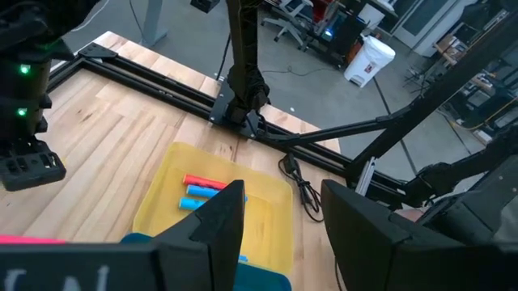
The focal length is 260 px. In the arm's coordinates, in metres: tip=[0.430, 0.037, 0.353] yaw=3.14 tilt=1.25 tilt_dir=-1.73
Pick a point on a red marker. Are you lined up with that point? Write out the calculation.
Red marker: at (191, 180)
Going straight down, the gripper lands: below the image
Error right in the image ≈ -0.009 m
Error up in the image ≈ 0.271 m
Image right, in the arm's axes = (cos(yaw), sin(yaw)) = (cos(3.14), sin(3.14)) = (-1.000, 0.002)
Image up, in the arm's axes = (-sin(yaw), cos(yaw)) = (-0.002, -1.000)
Move = error right × image right + error up × image up = -0.009 × (-1.000, 0.002) + 0.271 × (-0.002, -1.000) = (0.008, -0.271) m
Target = tip + move = (0.430, 0.037) + (0.008, -0.271) = (0.438, -0.234) m
Distance to move = √(0.008² + (-0.271)²) = 0.271 m
Lined up (within 0.02 m)? 0.271 ≥ 0.02, so no
